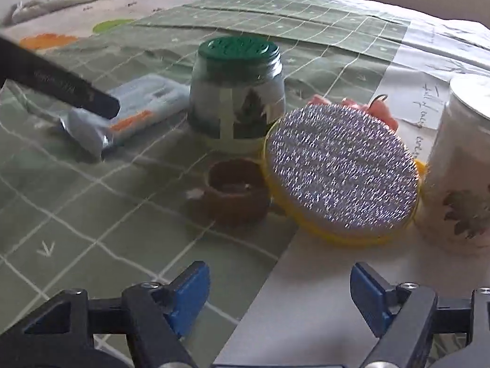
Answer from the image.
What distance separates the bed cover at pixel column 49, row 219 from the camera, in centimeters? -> Its depth is about 19.9cm.
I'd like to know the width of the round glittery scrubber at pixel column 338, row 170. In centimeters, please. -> My estimate is 10.6cm.
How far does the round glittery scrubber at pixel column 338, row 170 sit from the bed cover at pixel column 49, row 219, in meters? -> They're about 0.196m apart.
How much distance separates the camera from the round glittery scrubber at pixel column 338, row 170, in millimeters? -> The camera is 215mm from the round glittery scrubber at pixel column 338, row 170.
